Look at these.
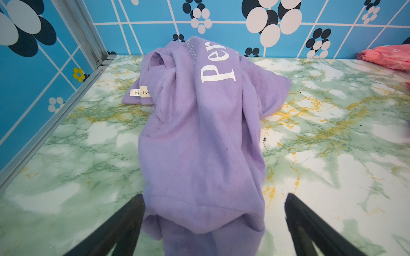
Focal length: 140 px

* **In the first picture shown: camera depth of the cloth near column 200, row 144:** 15 centimeters
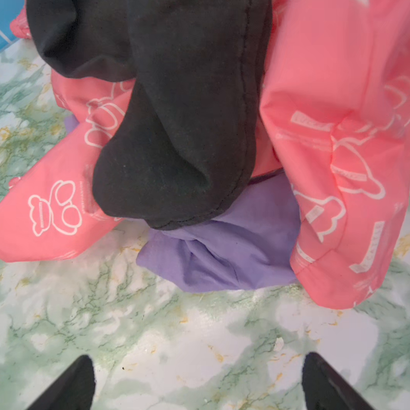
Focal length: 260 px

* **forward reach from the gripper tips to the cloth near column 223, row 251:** 12 centimeters
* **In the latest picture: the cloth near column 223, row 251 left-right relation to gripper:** Right
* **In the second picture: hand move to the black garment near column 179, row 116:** Left: 1 centimeter / up: 7 centimeters / forward: 10 centimeters
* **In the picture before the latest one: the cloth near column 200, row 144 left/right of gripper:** Left
